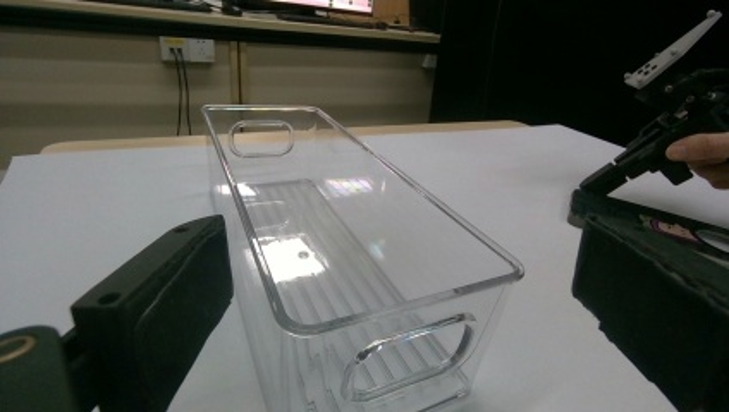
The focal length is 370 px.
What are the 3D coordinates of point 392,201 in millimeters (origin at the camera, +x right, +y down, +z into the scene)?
(17, -3, 234)

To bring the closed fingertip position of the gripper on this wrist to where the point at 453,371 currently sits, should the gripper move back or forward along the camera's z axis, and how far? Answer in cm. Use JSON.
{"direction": "forward", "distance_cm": 4.8}

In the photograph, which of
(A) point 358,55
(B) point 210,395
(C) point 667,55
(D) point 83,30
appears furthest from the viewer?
(A) point 358,55

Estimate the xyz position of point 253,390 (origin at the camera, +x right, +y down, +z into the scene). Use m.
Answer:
(-0.053, 0.088, 0.177)

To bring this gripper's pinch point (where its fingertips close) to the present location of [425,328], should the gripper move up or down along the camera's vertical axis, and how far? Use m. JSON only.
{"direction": "down", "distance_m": 0.036}

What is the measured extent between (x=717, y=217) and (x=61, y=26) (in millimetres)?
1232

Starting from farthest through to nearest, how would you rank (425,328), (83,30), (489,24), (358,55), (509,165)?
(358,55), (489,24), (83,30), (509,165), (425,328)

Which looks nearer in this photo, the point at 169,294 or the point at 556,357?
the point at 169,294

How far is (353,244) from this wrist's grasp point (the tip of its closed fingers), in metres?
0.174

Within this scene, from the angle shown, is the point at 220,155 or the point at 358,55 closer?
the point at 220,155

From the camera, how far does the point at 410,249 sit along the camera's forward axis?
0.225 metres

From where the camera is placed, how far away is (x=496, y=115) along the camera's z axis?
1.622 metres

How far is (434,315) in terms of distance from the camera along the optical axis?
13.2 centimetres

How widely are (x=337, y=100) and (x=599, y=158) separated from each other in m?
1.386

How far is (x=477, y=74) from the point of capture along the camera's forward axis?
1.552 metres

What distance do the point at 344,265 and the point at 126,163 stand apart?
0.258 m

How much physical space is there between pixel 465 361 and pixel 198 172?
309 mm

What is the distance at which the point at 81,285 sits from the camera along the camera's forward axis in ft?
0.725

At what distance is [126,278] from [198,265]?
1.6 cm

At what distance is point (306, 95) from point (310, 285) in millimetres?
1553

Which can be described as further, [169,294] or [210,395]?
[210,395]

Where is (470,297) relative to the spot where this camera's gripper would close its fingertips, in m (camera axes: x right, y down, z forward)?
(0.029, 0.026, 0.023)

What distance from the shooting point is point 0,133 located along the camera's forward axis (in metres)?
1.144

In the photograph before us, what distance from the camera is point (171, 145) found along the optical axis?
480 mm

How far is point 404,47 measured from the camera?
1.348 meters

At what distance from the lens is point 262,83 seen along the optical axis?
5.075 ft

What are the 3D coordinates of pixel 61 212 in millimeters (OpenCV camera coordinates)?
(-235, 5, 286)
